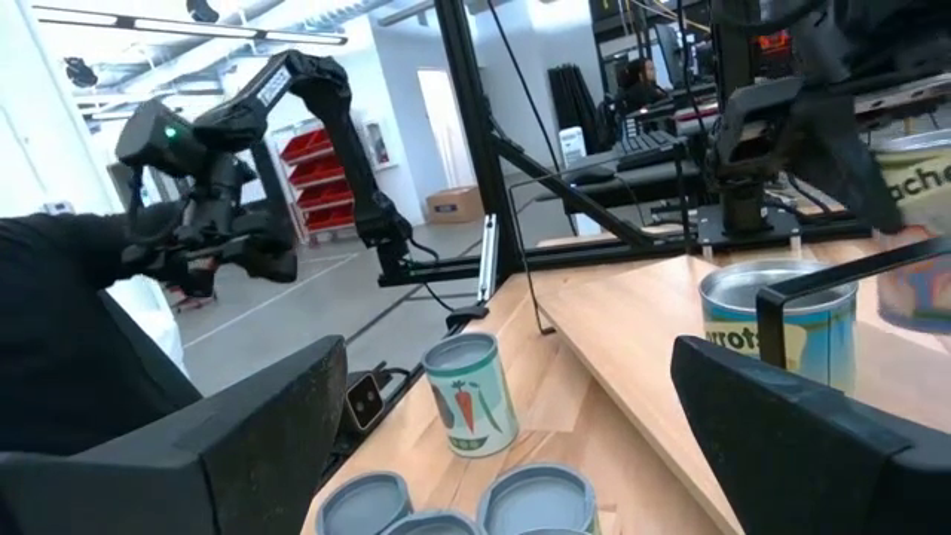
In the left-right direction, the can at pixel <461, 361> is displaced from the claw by 2.1 cm to the left.
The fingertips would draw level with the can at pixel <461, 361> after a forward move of 24.8 cm.
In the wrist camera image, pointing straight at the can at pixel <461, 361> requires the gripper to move down.
